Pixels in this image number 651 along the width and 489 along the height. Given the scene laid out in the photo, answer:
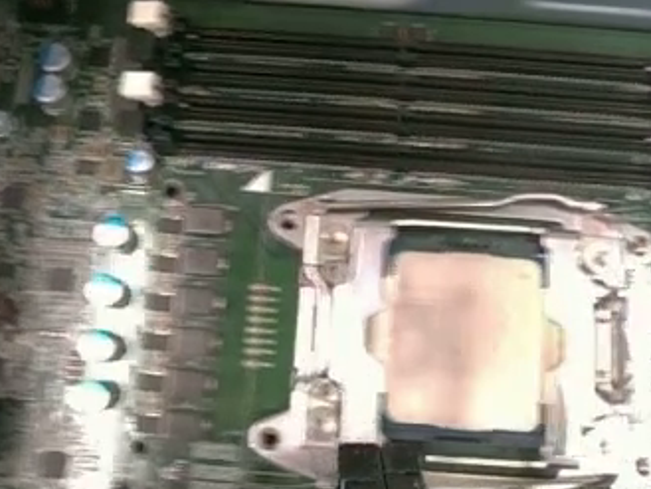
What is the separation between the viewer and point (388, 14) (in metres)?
0.22

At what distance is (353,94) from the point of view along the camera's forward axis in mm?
214

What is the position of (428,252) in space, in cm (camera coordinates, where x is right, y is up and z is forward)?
(2.7, -0.2, 20.5)

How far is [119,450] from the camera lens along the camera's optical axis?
0.20m

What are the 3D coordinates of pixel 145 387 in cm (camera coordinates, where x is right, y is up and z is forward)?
(-4.6, -3.6, 20.3)

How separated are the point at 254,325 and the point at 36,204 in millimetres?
67

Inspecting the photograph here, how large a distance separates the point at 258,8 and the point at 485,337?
11.0 centimetres

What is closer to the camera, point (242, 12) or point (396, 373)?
point (396, 373)

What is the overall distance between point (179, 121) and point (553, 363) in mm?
115

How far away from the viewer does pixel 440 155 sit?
0.693ft

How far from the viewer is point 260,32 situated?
21.5 centimetres

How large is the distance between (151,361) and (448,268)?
79 mm

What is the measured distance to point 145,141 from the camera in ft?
0.67

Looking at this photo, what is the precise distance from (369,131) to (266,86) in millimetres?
31

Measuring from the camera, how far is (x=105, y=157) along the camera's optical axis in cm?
21.3

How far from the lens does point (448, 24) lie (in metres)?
0.22

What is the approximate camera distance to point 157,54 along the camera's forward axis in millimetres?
202

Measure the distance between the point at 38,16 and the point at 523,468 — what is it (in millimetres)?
178

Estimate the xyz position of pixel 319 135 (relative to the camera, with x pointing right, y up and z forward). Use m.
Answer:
(-0.002, 0.030, 0.213)
